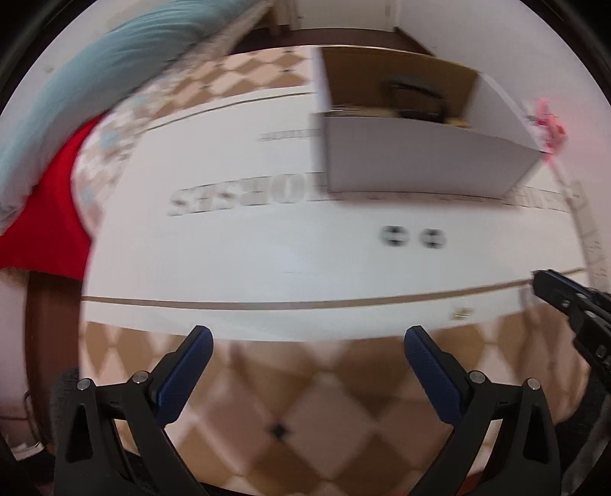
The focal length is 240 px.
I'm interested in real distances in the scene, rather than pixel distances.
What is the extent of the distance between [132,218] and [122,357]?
129 mm

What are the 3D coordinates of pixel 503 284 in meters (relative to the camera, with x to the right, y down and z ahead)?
(0.152, 0.019, 0.134)

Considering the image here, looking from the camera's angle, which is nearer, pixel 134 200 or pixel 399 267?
pixel 399 267

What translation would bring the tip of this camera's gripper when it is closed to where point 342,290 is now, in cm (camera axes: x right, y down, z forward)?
(2.2, -1.6, 1.3)

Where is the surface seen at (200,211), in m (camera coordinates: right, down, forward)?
(-0.086, -0.039, 0.172)

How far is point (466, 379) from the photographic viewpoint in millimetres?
61

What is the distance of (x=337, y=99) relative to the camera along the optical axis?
0.193m

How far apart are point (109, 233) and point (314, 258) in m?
0.213

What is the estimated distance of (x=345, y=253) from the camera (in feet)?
0.497

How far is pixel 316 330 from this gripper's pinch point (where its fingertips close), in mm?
12

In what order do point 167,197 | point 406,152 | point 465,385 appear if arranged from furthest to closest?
1. point 167,197
2. point 406,152
3. point 465,385

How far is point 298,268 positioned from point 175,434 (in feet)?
0.516

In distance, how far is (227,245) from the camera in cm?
16.0

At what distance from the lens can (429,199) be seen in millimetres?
160

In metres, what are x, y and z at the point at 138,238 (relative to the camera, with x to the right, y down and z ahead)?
(-0.153, -0.019, 0.171)

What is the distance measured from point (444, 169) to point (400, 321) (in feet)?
0.351

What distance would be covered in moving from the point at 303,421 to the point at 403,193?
0.174 m

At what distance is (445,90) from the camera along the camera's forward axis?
0.163 metres

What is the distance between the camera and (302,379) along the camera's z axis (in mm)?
127

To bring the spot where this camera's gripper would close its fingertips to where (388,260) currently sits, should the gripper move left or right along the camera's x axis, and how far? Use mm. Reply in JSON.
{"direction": "right", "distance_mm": 53}

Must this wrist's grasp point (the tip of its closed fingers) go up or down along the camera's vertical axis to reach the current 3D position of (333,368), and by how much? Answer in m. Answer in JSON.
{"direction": "down", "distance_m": 0.030}

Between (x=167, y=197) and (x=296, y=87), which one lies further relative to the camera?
(x=296, y=87)

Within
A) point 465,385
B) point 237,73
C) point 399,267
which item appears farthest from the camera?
point 237,73

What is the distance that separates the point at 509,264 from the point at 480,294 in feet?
0.147

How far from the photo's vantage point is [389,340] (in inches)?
5.16

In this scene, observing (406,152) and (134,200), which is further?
(134,200)

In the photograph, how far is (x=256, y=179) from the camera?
17.7cm
